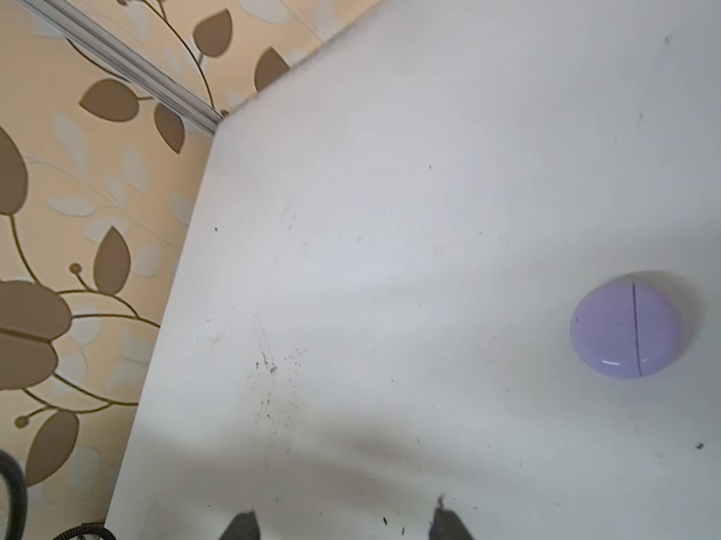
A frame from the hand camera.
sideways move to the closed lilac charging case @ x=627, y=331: right 14.7 cm
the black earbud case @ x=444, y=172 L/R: not in the image
